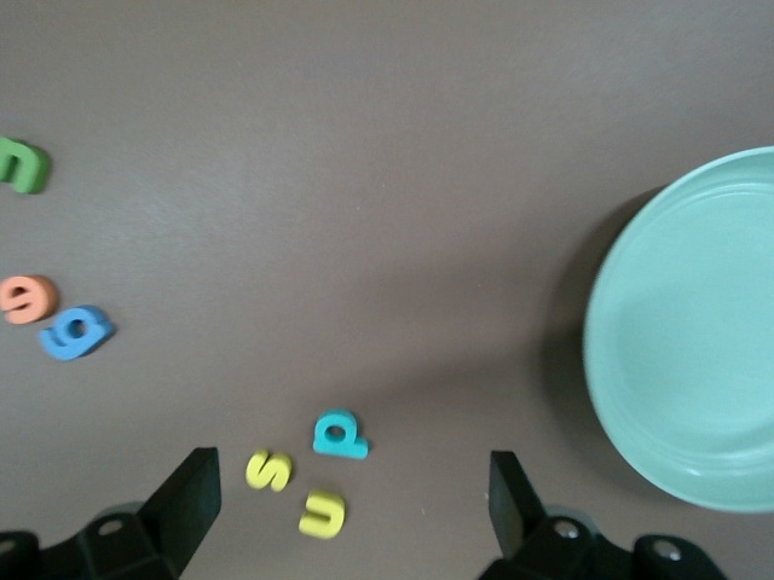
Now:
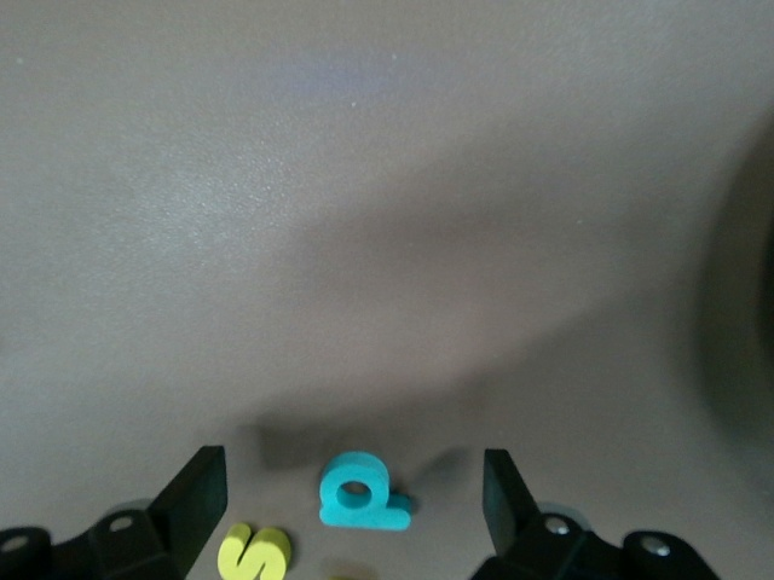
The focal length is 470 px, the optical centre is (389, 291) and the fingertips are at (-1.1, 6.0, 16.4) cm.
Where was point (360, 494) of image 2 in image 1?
[339, 434]
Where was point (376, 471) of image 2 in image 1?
[349, 420]
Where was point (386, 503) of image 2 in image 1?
[354, 440]
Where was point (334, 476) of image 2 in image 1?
[323, 422]
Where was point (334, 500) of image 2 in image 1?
[322, 437]
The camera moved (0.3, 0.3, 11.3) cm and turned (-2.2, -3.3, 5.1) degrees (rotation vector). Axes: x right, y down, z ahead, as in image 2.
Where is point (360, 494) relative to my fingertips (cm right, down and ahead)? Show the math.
In image 1: (339, 434)
Lens distortion: small
Without the rotation = (339, 434) rotated by (2.2, 3.3, -5.1) degrees = (379, 417)
Disparity in y = 417 - 494 = -77 px
Pixels from centre = 417 - 291 = 126 px
Depth = (focal length × move down - pixels from centre × move ahead) / disparity = (470 × 0.3 - 126 × 11.3) / (-77) = (141 - 1423.8) / (-77) = -1282.8 / (-77) = 16.7 cm
Right of the camera = (x - centre x) × depth / focal length = (360 - 389) × 16.7 / 470 = -1.0 cm
Down from the camera = (y - centre y) × depth / focal length = (494 - 291) × 16.7 / 470 = 7.2 cm
Offset = (right, down, depth) - fingertips = (-1.0, 7.2, 16.7) - (-1.1, 6.0, 16.4) = (0.1, 1.2, 0.3) cm
Would the fingertips close on that exact spot? maybe
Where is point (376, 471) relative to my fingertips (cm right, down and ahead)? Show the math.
In image 1: (349, 420)
Lens distortion: small
Without the rotation = (349, 420) rotated by (2.2, 3.3, -5.1) degrees = (387, 402)
Disparity in y = 402 - 471 = -69 px
Pixels from centre = 402 - 291 = 111 px
Depth = (focal length × move down - pixels from centre × move ahead) / disparity = (470 × 0.3 - 111 × 11.3) / (-69) = (141 - 1254.3) / (-69) = -1113.3 / (-69) = 16.1 cm
Right of the camera = (x - centre x) × depth / focal length = (376 - 389) × 16.1 / 470 = -0.4 cm
Down from the camera = (y - centre y) × depth / focal length = (471 - 291) × 16.1 / 470 = 6.2 cm
Offset = (right, down, depth) - fingertips = (-0.4, 6.2, 16.1) - (-1.1, 6.0, 16.4) = (0.7, 0.2, -0.3) cm
Would the fingertips close on that exact spot? yes
